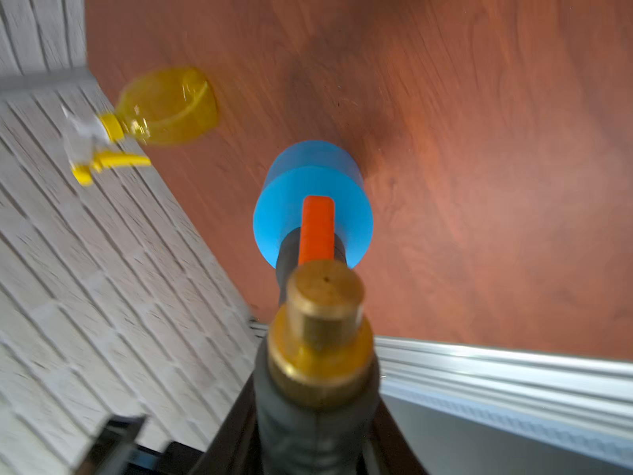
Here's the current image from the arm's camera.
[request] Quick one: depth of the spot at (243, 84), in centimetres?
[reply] 34.3 centimetres
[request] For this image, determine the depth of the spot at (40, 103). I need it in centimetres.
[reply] 57.5 centimetres
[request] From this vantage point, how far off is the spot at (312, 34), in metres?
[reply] 0.259 metres
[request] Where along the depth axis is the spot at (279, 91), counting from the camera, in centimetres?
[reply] 31.5 centimetres
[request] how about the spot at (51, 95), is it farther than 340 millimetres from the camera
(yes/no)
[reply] Yes
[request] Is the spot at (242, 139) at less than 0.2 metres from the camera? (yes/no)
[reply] No
